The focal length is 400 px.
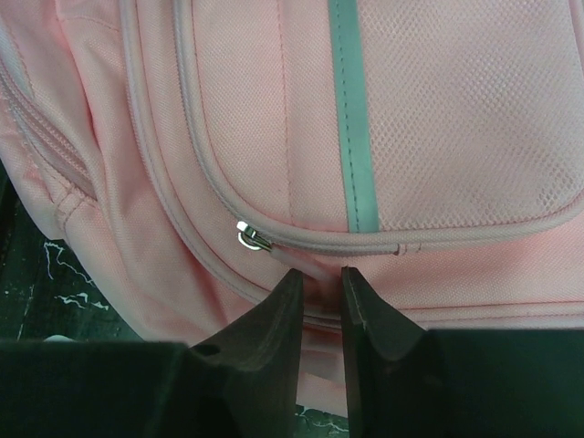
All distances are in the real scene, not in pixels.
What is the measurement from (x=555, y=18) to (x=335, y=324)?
13.8cm

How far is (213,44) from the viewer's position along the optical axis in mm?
140

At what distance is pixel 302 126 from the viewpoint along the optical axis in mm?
135

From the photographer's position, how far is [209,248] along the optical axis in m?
0.146

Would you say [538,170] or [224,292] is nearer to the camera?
[538,170]

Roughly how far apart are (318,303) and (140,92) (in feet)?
0.325

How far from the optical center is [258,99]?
0.450 ft

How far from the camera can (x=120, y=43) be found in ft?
0.517

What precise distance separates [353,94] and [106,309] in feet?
0.559

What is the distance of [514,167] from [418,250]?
0.045m

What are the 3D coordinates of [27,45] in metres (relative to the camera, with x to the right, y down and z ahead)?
(-0.095, -0.063, 0.151)

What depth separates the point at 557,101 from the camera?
133 millimetres

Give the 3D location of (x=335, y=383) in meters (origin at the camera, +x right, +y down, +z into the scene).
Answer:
(0.017, 0.064, 0.152)

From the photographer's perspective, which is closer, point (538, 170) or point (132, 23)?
point (538, 170)

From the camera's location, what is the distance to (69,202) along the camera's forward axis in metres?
0.153

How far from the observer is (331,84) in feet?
0.444

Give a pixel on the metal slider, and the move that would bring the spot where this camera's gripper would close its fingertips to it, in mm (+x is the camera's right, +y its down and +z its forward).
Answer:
[253,237], offset (-19, -13, -12)
